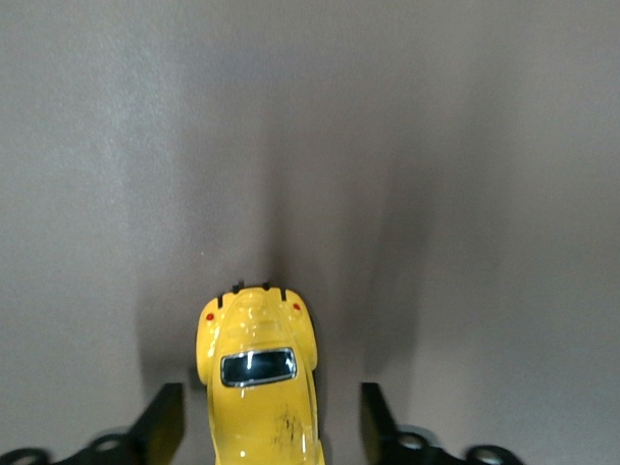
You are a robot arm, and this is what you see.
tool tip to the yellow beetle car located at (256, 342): 3.9 cm
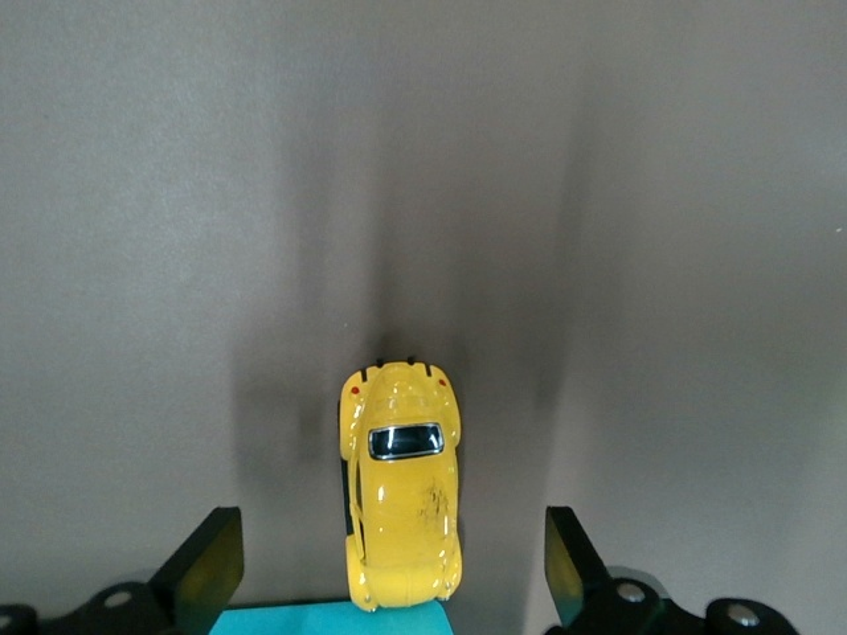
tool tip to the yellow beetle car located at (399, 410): 3.7 cm
